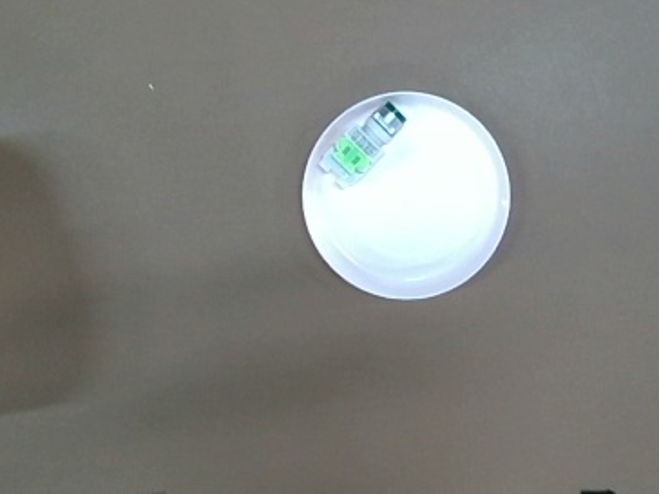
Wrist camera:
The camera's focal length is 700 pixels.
Input: the depth at the spot at 227,29?
A: 15.2cm
B: 64.1cm
C: 31.2cm
D: 131.6cm
Output: B: 64.1cm
Input: From the camera, how far is the spot at 181,489?
A: 297.4cm
B: 70.7cm
C: 144.9cm
Output: B: 70.7cm
Input: In this photo, does the spot at 4,187 lie less than 100cm from the point the shot was taken from?
A: No
B: Yes
Output: B: Yes
Input: How far is the spot at 350,225 from where the picture was taken?
A: 64.6cm
B: 24.5cm
C: 15.1cm
D: 39.8cm
Output: A: 64.6cm
Input: distance camera the spot at 614,216
A: 103.9cm
B: 177.0cm
C: 301.4cm
D: 61.0cm
Output: D: 61.0cm
Input: distance camera the spot at 294,22
A: 63.1cm
B: 120.1cm
C: 33.2cm
D: 228.5cm
Output: A: 63.1cm
Input: From this vantage point, how far off is the spot at 614,145?
A: 25.6cm
B: 60.2cm
C: 92.3cm
D: 39.2cm
Output: B: 60.2cm
